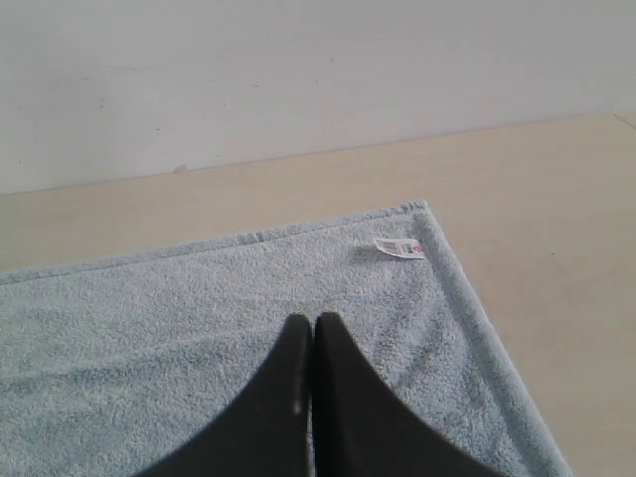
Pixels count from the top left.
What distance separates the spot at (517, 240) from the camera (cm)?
45.2 cm

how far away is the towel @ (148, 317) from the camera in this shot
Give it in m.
0.426 m

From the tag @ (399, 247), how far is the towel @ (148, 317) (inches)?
9.3 in

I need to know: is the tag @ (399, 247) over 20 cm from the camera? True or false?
true

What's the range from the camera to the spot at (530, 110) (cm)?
66.5 cm

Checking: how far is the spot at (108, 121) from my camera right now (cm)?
67.0 cm

